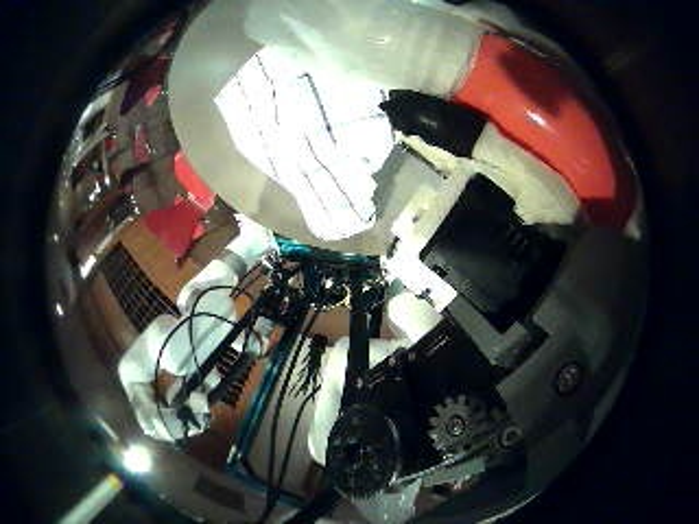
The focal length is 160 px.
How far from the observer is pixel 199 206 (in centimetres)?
88.6

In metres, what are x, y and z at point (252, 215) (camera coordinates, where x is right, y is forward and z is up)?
(-0.221, 0.359, 0.102)

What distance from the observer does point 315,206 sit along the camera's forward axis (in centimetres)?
24.6

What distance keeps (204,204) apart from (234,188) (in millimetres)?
885

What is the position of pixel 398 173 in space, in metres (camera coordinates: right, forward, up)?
(0.081, 0.233, 0.129)

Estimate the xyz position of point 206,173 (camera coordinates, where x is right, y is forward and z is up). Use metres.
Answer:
(-0.346, 0.308, 0.210)

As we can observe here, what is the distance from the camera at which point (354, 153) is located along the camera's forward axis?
0.476 ft

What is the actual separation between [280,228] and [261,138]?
7.59 inches

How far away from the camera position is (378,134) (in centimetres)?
13.0

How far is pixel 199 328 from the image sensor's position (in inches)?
9.41

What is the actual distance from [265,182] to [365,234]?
0.22 metres

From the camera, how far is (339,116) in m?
0.12

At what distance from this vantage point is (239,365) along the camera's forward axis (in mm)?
244

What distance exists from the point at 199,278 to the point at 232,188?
22.3 centimetres

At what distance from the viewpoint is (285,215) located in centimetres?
33.5

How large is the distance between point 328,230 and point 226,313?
293mm

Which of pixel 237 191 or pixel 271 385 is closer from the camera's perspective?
pixel 237 191

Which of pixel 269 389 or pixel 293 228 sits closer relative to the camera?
pixel 293 228

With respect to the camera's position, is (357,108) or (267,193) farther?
(267,193)

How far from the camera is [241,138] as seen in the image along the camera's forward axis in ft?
0.76

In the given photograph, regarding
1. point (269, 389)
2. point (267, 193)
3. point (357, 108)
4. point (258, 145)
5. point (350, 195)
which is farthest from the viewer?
point (269, 389)

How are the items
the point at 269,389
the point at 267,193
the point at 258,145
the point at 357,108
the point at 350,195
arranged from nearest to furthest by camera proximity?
the point at 357,108
the point at 350,195
the point at 258,145
the point at 267,193
the point at 269,389

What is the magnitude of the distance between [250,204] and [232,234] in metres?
1.82
